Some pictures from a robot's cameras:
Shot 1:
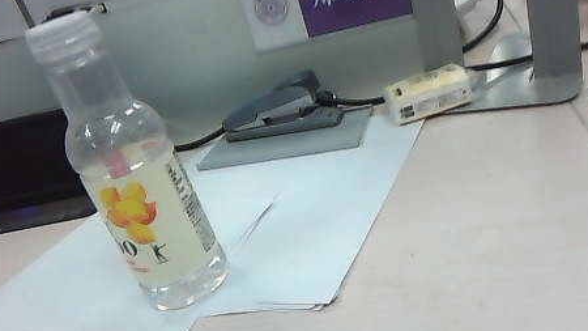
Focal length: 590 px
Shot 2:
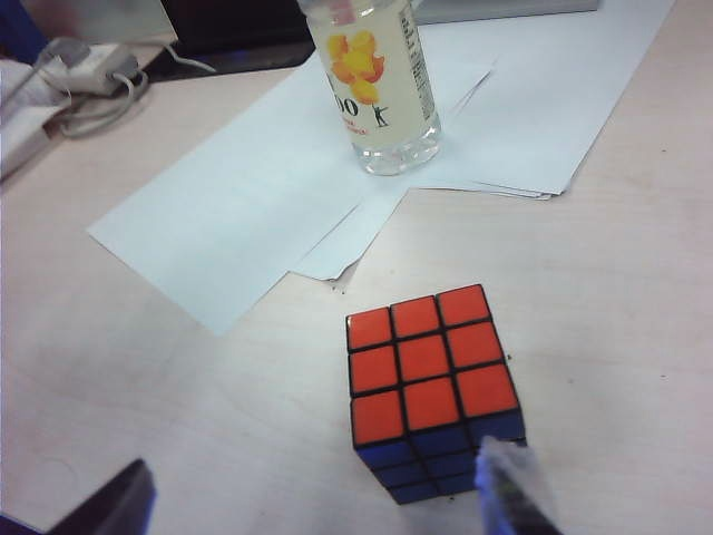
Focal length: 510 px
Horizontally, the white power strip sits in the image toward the left.
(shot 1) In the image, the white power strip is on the right.
